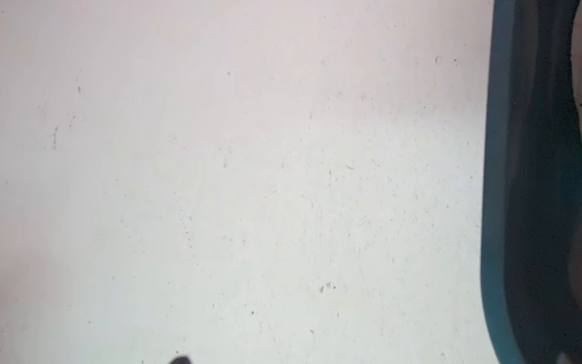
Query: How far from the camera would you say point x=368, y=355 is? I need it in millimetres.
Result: 234 mm
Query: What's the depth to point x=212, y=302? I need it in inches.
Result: 12.2 in
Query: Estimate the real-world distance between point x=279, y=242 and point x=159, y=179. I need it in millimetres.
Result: 127 mm
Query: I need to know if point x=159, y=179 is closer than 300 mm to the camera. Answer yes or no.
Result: no
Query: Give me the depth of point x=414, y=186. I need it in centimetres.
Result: 22.7 cm
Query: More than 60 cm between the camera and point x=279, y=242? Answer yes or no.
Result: no
